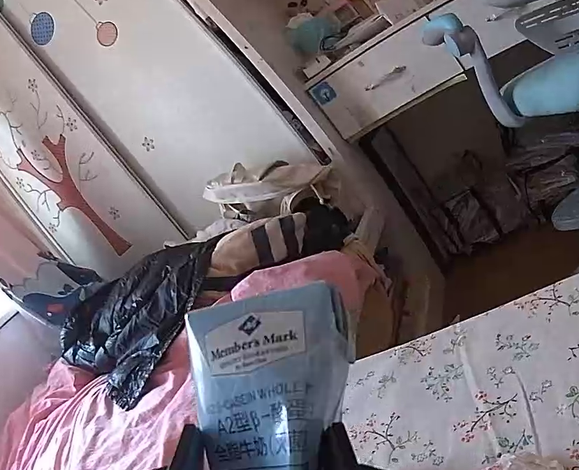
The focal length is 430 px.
1. Can you tell how far the milk carton at (265, 395) is from the camera? Tell me briefly.
4 inches from the camera.
2. Of pixel (472, 231) and pixel (482, 443), which is a longer way from the camera? Answer in a sentence.
Pixel (472, 231) is more distant.
3. Can you tell if pixel (464, 96) is closer to the camera than pixel (165, 10)?
no
4. Could you figure out which of pixel (262, 266) and pixel (369, 55) is farther away? Tell me briefly.
Pixel (369, 55).
5. Give me the range from the camera to pixel (481, 40). Answer in a sentence.
The camera is 39 inches from pixel (481, 40).
